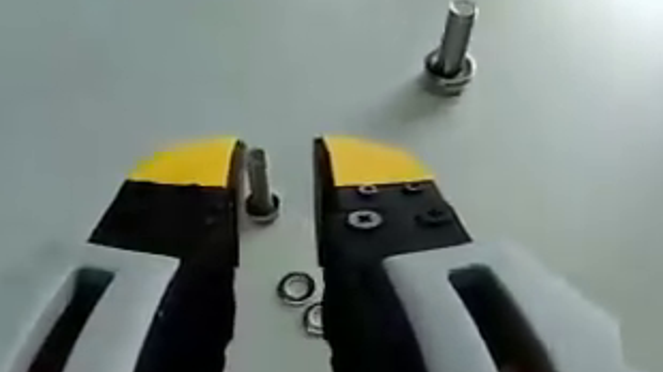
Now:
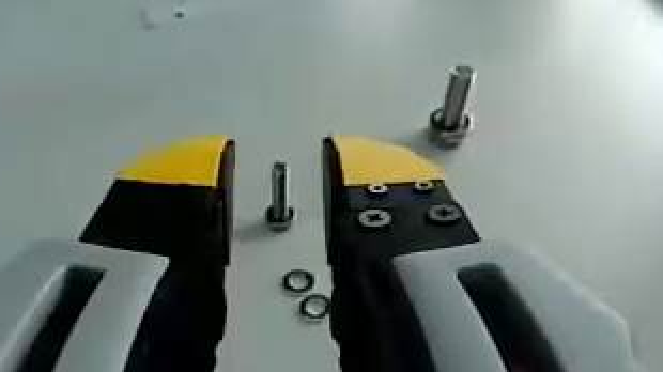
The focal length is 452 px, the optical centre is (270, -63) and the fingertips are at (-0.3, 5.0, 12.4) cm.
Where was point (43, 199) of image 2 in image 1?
[15, 194]
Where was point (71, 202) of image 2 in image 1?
[44, 194]
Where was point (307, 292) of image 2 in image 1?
[308, 300]
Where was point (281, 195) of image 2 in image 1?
[261, 185]
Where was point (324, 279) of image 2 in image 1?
[318, 282]
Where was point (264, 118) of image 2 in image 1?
[232, 71]
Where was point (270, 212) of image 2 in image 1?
[250, 203]
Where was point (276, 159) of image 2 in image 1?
[254, 146]
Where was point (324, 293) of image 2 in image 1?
[320, 299]
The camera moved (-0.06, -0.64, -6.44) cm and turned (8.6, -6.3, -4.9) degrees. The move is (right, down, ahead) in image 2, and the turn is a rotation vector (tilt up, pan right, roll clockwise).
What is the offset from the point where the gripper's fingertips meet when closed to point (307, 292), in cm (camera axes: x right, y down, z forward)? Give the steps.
Match in image 1: (308, 300)
Lens distortion: noticeable, but triangulation still works here
With the camera's turn undone = (308, 300) rotated by (-8.6, 6.3, 4.9) degrees = (329, 439)
Parallax in y = 439 - 292 = 147 px
Pixels from centre = 439 - (-63) = 502 px
Depth = (focal length * move down - pixels from centre * move ahead) / parallax = (452 * (-0.64) - 502 * (-6.44)) / 147 = (-289.28 - (-3232.88)) / 147 = 2943.6 / 147 = 20.0 cm
Right of the camera ~ 2.1 cm
Down from the camera ~ 20.4 cm
Offset = (right, down, depth) - fingertips = (2.1, 20.4, 20.0) - (-0.3, 5.0, 12.4) = (2.4, 15.4, 7.6) cm
Between the fingers? no
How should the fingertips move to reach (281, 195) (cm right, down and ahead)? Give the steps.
Match in image 1: (261, 185)
Lens distortion: too large to triangulate
Depth ~ 24.9 cm
Right of the camera ~ 0.7 cm
Down from the camera ~ 16.1 cm
Offset = (right, down, depth) - fingertips = (0.7, 16.1, 24.9) - (-0.3, 5.0, 12.4) = (1.0, 11.1, 12.5) cm
Between the fingers? no
